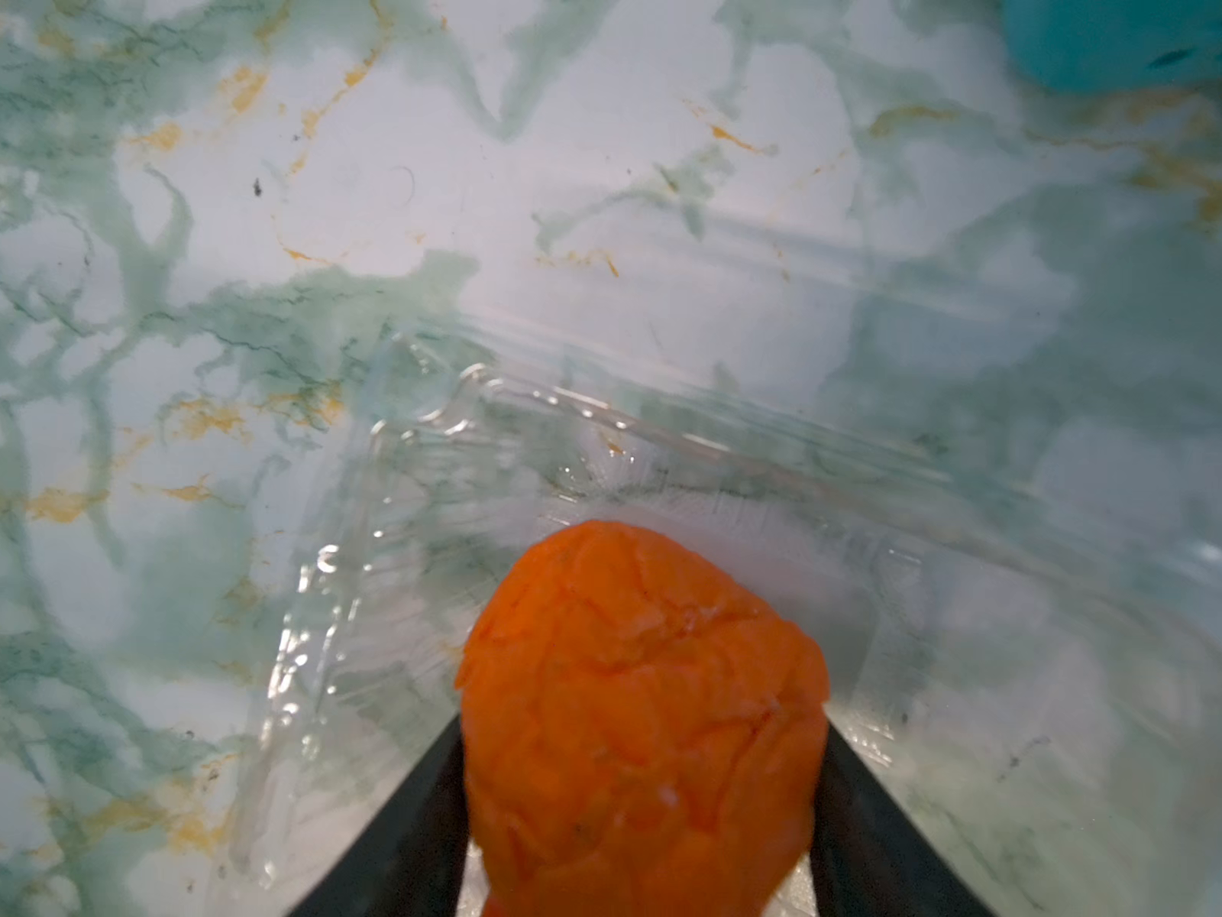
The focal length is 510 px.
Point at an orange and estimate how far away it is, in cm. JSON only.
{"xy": [648, 724], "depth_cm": 7.3}
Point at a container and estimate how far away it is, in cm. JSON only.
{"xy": [1045, 708], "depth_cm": 11.6}
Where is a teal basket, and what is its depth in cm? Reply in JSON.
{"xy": [1085, 46], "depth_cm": 9.4}
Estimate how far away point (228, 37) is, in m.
0.158
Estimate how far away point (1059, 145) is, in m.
0.114
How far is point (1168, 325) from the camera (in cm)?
11.1
